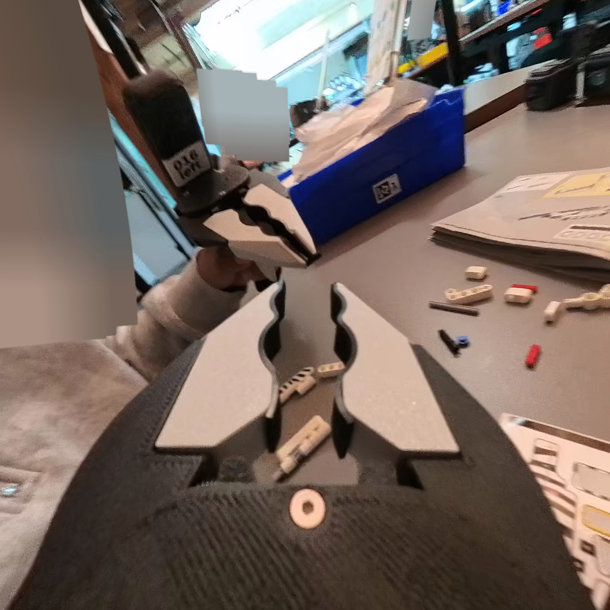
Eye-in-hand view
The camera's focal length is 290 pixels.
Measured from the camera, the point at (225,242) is 22.1 cm away.
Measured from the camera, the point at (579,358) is 15.9 cm away.
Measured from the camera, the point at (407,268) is 30.8 cm away.
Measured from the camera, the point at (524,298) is 20.2 cm away.
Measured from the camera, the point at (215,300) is 33.6 cm away.
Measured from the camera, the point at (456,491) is 5.5 cm away.
